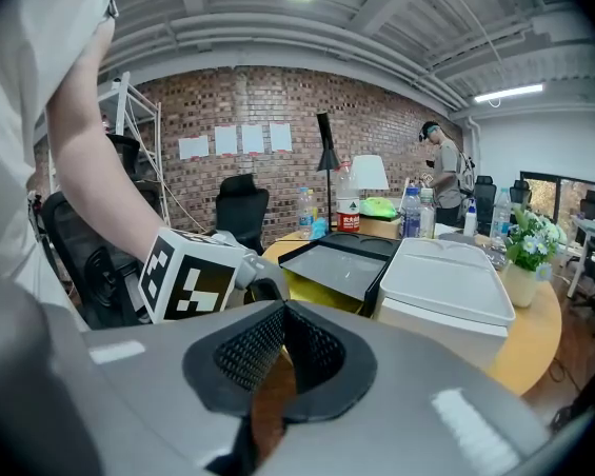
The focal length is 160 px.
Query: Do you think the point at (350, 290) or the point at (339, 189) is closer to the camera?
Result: the point at (350, 290)
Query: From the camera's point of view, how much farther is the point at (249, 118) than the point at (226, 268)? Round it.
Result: around 45 inches
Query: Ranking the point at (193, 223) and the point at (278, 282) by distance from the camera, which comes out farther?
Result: the point at (193, 223)
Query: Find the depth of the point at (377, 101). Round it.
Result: around 62 inches
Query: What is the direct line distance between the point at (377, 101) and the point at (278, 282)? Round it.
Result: around 101 inches
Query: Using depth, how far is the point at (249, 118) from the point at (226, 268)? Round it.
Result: around 68 inches
